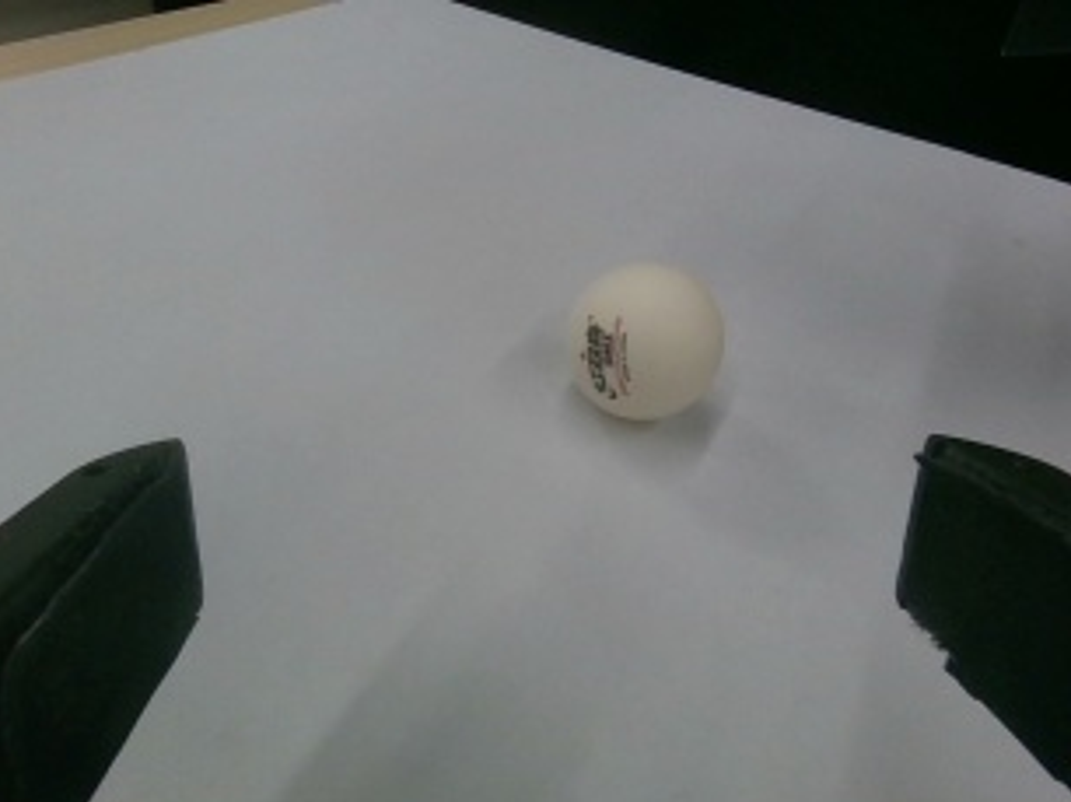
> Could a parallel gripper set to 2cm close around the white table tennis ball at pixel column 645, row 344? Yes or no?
no
